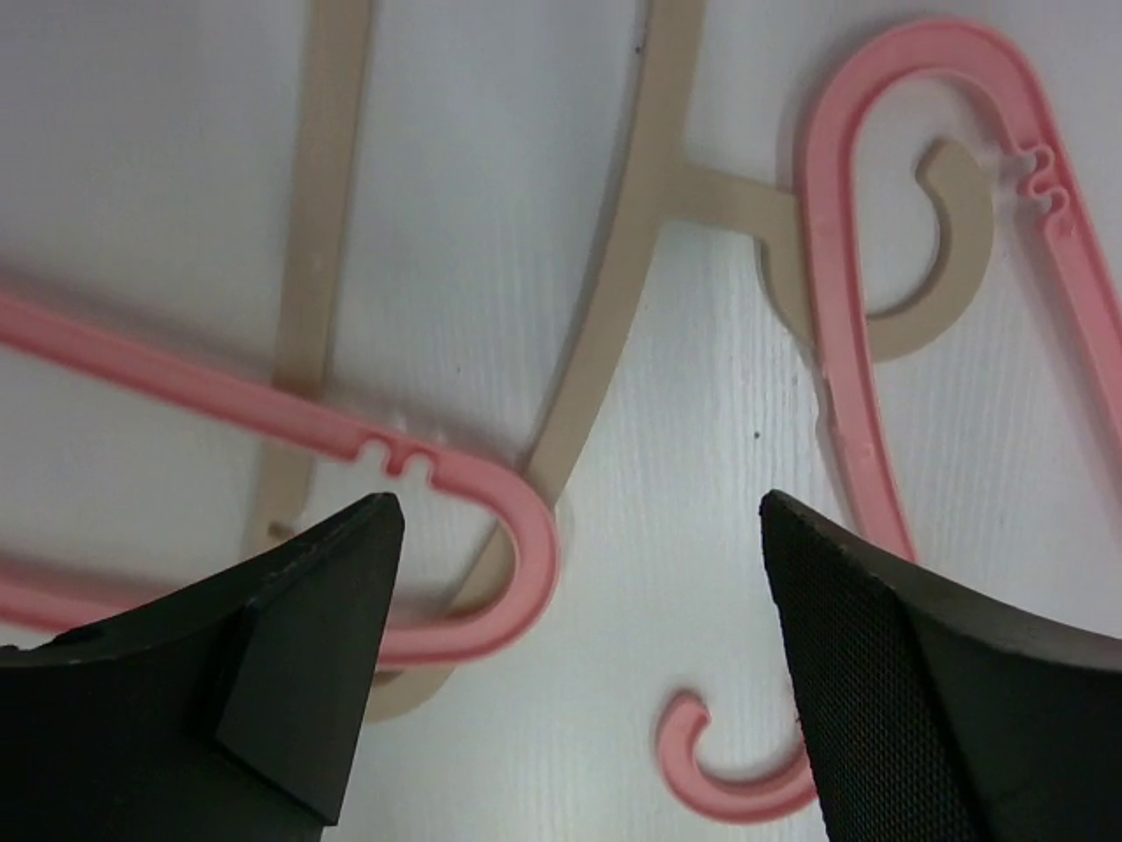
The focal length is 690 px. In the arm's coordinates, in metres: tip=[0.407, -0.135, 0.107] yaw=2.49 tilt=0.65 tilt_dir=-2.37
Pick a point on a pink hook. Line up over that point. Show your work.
Pink hook: pixel (32, 328)
Where the gripper would land: (549, 418)
Error right in the picture ≈ -0.157 m
Error up in the picture ≈ 0.035 m
Picture right, in the arm's axes = (cos(yaw), sin(yaw)) = (cos(2.49), sin(2.49)) = (-0.795, 0.606)
Picture up, in the arm's axes = (-sin(yaw), cos(yaw)) = (-0.606, -0.795)
Move = error right × picture right + error up × picture up = -0.157 × (-0.795, 0.606) + 0.035 × (-0.606, -0.795) = (0.104, -0.123) m
New position = tip + move = (0.407, -0.135) + (0.104, -0.123) = (0.511, -0.258) m
Length of the move = √(0.104² + (-0.123)²) = 0.161 m
Lined up before moving (within 0.02 m)? 0.161 ≥ 0.02, so no
